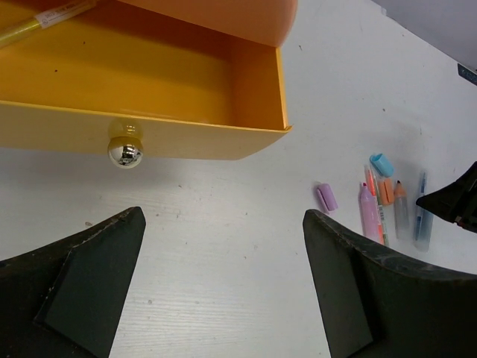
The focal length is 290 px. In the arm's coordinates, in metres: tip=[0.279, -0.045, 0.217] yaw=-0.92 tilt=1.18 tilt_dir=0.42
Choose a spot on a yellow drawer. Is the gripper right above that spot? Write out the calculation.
Yellow drawer: at (121, 70)
Where the gripper would land: (144, 234)
Offset right in the image ~ -0.048 m
Offset up in the image ~ 0.127 m
Image right, in the arm's axes = (cos(yaw), sin(yaw)) = (cos(-0.92), sin(-0.92)) = (0.606, -0.796)
Image up, in the arm's axes = (-sin(yaw), cos(yaw)) = (0.796, 0.606)
Move = offset right * image right + offset up * image up = -0.048 * (0.606, -0.796) + 0.127 * (0.796, 0.606) = (0.072, 0.115) m
Target = tip + move = (0.279, -0.045) + (0.072, 0.115) = (0.351, 0.070) m
Length of the move = sqrt(0.072**2 + 0.115**2) = 0.136 m
Lined up (within 0.02 m)? 0.136 >= 0.02, so no
